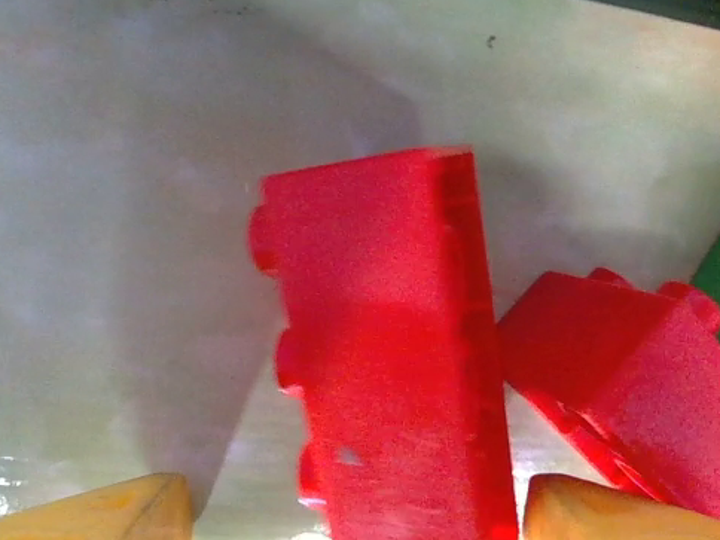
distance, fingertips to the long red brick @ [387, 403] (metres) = 0.028
